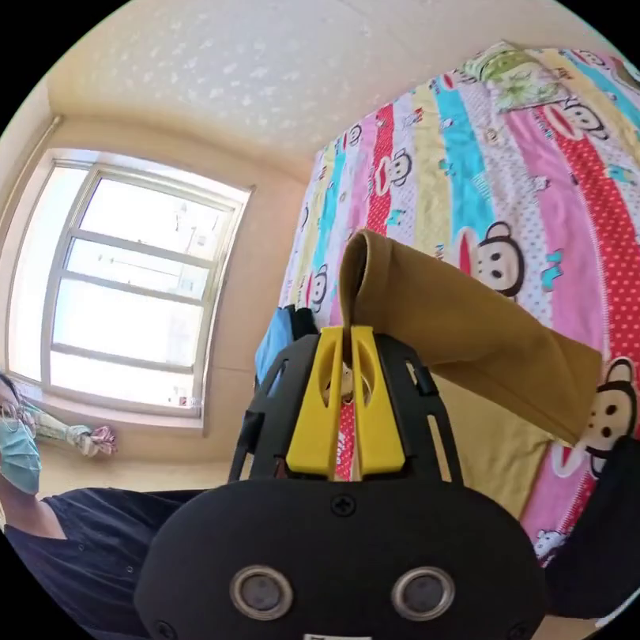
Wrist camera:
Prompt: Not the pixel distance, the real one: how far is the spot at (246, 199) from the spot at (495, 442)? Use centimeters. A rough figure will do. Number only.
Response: 169

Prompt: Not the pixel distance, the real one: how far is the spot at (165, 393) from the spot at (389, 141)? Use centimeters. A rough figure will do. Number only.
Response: 185

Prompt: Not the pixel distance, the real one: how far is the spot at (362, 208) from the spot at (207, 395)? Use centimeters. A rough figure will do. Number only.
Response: 134

